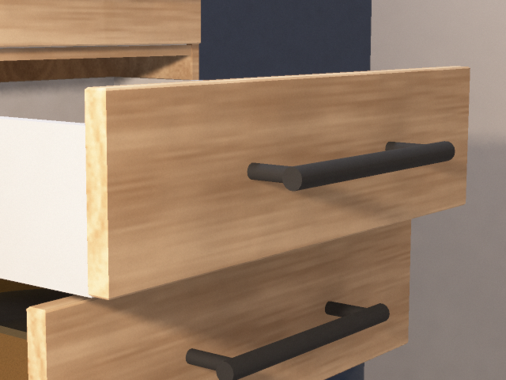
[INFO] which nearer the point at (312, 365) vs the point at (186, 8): The point at (312, 365)
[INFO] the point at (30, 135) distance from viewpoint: 48 cm
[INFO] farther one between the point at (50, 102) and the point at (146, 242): The point at (50, 102)
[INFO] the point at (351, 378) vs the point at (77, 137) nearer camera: The point at (77, 137)
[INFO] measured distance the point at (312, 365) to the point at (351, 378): 330 cm
